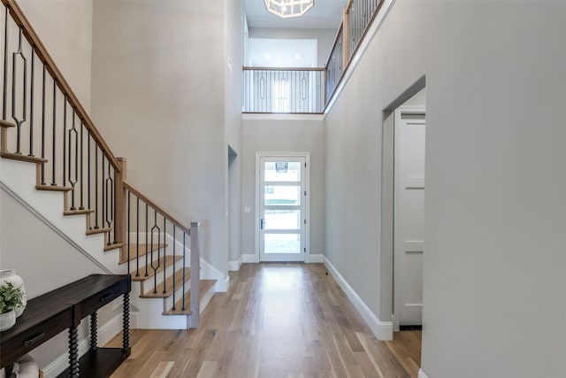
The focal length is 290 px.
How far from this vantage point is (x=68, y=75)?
3.79 metres

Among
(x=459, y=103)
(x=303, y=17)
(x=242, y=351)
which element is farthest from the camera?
(x=303, y=17)

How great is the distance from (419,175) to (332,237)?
2.46 meters

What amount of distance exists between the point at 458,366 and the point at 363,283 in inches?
68.5

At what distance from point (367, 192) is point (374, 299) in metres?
1.14

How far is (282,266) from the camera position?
5.86m

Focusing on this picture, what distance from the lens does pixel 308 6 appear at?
13.3 feet

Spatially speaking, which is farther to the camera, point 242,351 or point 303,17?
point 303,17

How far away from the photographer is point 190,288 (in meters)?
3.39

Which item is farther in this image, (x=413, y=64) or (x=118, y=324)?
(x=118, y=324)

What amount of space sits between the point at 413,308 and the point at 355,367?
115 centimetres

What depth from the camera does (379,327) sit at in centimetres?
287

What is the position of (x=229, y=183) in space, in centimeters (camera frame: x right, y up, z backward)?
(-103, 10, -556)

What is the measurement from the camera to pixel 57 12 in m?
3.46

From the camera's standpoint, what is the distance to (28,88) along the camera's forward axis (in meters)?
3.09

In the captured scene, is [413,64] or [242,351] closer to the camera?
[413,64]

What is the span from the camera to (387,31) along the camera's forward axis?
2.63 meters

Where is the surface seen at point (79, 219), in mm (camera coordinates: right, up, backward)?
(-1725, -255, -2443)

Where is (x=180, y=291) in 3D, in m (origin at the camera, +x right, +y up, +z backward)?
(-1.25, -1.25, -3.52)

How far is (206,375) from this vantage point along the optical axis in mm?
2297

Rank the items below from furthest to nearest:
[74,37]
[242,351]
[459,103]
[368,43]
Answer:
[74,37]
[368,43]
[242,351]
[459,103]

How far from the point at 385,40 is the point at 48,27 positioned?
148 inches

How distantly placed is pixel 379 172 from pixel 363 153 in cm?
59
